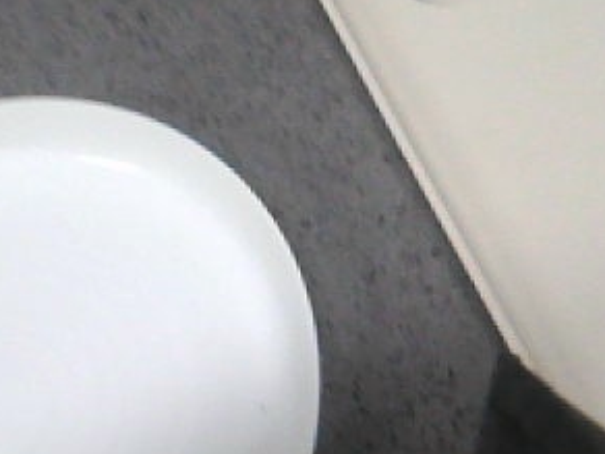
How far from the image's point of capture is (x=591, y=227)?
286 mm

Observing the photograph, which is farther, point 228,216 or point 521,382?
point 228,216

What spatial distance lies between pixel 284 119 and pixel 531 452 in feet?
0.727

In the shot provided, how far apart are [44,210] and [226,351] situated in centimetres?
7.6

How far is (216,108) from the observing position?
322 mm

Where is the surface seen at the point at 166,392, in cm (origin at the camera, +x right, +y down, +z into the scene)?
(-3.8, 4.6, 28.0)

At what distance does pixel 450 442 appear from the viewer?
0.873ft

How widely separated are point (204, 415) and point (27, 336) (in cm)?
6.0

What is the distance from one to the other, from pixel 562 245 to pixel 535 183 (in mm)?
20

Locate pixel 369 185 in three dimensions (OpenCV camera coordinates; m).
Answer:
(0.020, -0.012, 0.302)

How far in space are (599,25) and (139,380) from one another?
17.1cm

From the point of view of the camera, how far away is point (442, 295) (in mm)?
284

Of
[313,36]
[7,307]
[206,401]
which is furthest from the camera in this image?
[313,36]

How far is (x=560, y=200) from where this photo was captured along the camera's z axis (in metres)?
0.290

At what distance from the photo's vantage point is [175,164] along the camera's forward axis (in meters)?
0.296

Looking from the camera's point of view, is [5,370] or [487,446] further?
[5,370]

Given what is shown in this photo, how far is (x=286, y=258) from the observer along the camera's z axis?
0.272m

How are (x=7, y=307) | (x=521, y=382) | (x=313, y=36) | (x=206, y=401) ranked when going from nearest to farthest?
(x=521, y=382) < (x=206, y=401) < (x=7, y=307) < (x=313, y=36)

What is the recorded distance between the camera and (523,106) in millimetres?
304

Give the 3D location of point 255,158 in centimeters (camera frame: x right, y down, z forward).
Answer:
(-1.4, -2.1, 31.2)

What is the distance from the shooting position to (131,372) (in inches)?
11.21

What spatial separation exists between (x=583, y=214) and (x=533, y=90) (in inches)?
1.66

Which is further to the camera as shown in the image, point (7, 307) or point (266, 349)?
point (7, 307)
